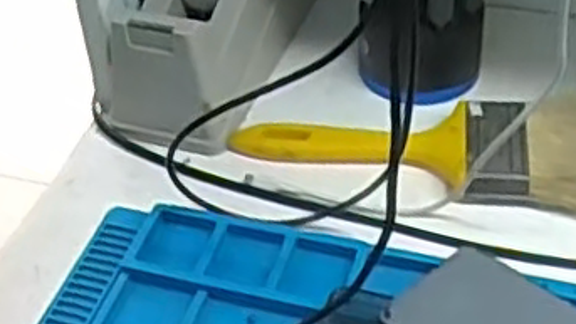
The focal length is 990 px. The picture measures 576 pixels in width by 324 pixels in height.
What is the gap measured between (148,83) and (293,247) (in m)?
0.142

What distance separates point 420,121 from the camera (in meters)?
0.603

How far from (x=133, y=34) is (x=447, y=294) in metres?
0.235

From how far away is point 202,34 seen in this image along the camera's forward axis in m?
0.581

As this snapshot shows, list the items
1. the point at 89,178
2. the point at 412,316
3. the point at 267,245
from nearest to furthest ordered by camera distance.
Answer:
the point at 412,316 → the point at 267,245 → the point at 89,178

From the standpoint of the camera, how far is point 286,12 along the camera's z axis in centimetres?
65.4

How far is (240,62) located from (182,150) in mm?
66

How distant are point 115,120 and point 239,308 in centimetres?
17.1

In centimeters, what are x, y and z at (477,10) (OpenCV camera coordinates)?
(11.9, -9.5, 62.3)

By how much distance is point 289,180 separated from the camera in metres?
0.584

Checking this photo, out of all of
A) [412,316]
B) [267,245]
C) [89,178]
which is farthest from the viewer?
[89,178]

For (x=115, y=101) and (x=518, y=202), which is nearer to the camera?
(x=518, y=202)

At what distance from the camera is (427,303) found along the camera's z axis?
486 mm

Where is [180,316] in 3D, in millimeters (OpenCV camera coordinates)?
(-56, 80, 512)

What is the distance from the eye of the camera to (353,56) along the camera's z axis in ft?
2.145

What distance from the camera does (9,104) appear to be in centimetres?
203.8

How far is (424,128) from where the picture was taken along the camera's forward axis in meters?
0.600

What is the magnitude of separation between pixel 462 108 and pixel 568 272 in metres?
0.133

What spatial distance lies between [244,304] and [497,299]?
128mm

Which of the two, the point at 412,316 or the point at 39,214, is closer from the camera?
the point at 412,316

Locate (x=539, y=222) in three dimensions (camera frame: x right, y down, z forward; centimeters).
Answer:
(13.8, 3.3, 54.8)

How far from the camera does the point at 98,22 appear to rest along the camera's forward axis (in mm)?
594
